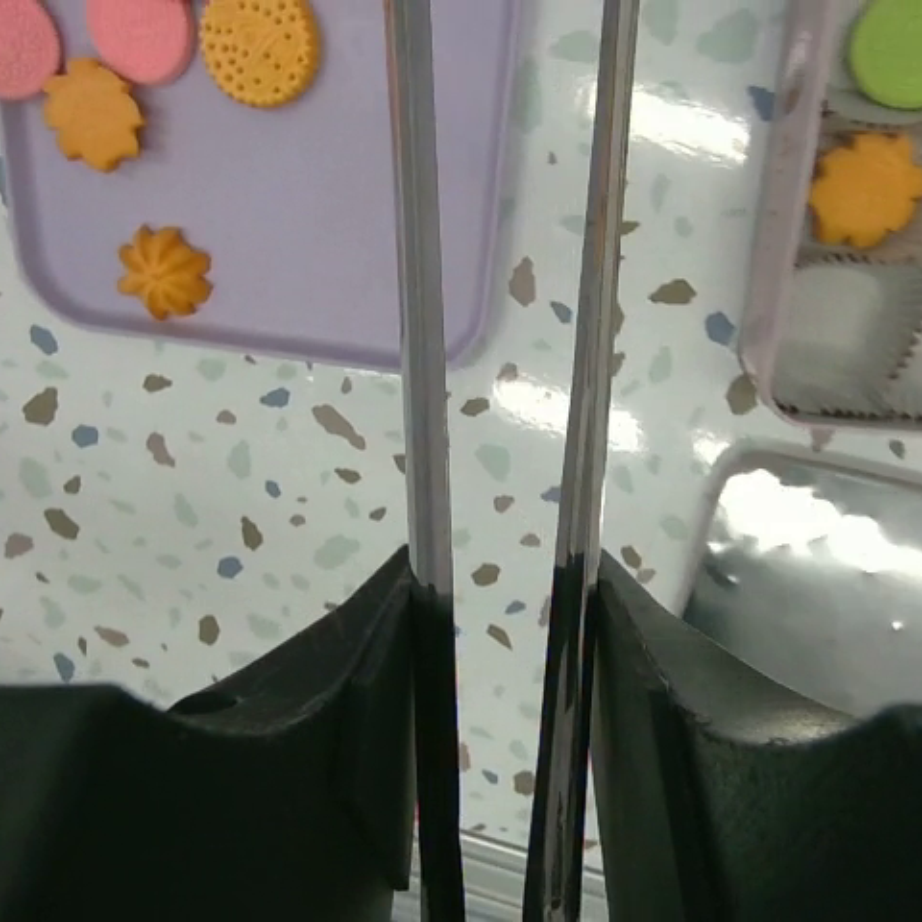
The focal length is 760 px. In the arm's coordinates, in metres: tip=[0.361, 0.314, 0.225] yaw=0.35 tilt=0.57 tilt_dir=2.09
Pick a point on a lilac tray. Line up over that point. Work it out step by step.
Lilac tray: at (281, 191)
Where the gripper would land: (560, 369)
Error right in the image ≈ -0.124 m
Error up in the image ≈ 0.078 m
Image right, in the arm's axes = (cos(yaw), sin(yaw)) = (cos(0.35), sin(0.35)) = (0.939, 0.343)
Image up, in the arm's axes = (-sin(yaw), cos(yaw)) = (-0.343, 0.939)
Move = error right × image right + error up × image up = -0.124 × (0.939, 0.343) + 0.078 × (-0.343, 0.939) = (-0.143, 0.031) m
Goal = tip + move = (0.361, 0.314) + (-0.143, 0.031) = (0.218, 0.345) m
Distance to move = √((-0.143)² + 0.031²) = 0.146 m
Lined up to begin with (within 0.02 m)? 0.146 ≥ 0.02, so no
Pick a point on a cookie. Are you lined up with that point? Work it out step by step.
Cookie: at (260, 47)
Where the gripper would land: (560, 369)
Error right in the image ≈ -0.121 m
Error up in the image ≈ 0.132 m
Image right, in the arm's axes = (cos(yaw), sin(yaw)) = (cos(0.35), sin(0.35)) = (0.939, 0.343)
Image up, in the arm's axes = (-sin(yaw), cos(yaw)) = (-0.343, 0.939)
Move = error right × image right + error up × image up = -0.121 × (0.939, 0.343) + 0.132 × (-0.343, 0.939) = (-0.159, 0.082) m
Goal = tip + move = (0.361, 0.314) + (-0.159, 0.082) = (0.202, 0.396) m
Distance to move = √((-0.159)² + 0.082²) = 0.179 m
Lined up (within 0.02 m)? 0.179 ≥ 0.02, so no
